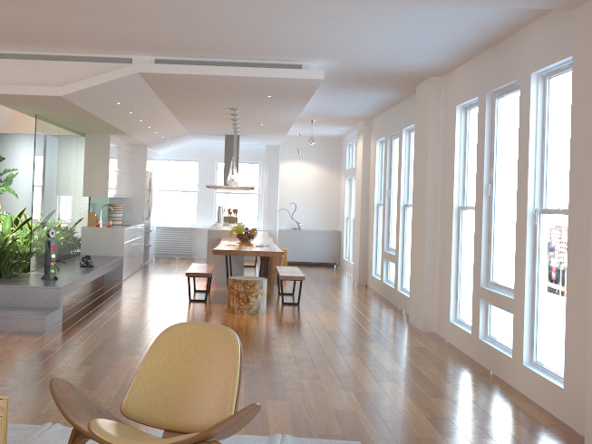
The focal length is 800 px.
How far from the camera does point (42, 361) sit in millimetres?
6326

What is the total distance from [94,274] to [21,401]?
5.02 meters

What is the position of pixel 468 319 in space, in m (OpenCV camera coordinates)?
(1.61, 0.91, 7.69)

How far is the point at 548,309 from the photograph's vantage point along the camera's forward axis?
18.8ft

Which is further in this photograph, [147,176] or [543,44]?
[147,176]

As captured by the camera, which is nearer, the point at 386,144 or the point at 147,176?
the point at 386,144

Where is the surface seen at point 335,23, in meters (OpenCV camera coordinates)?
(0.30, -1.52, 6.09)

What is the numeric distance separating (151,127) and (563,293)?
26.6 feet

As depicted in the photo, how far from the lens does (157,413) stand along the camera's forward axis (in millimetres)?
3676

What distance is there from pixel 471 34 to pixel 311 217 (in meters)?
11.0

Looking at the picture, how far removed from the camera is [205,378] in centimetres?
372

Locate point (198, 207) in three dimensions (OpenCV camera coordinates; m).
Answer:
(-2.13, -0.31, 17.59)

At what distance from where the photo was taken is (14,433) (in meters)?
4.41

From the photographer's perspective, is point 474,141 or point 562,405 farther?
point 474,141

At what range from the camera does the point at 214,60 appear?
7.82 meters

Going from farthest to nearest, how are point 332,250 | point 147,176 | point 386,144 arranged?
point 332,250 > point 147,176 > point 386,144

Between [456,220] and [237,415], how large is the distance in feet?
17.2

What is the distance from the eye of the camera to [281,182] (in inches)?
675

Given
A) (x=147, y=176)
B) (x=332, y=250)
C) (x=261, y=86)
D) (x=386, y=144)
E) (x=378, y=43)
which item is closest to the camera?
(x=378, y=43)

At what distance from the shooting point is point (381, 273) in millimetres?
11967

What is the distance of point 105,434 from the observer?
323 cm

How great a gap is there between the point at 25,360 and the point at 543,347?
3.92 m

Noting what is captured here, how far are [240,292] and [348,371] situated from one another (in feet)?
10.1
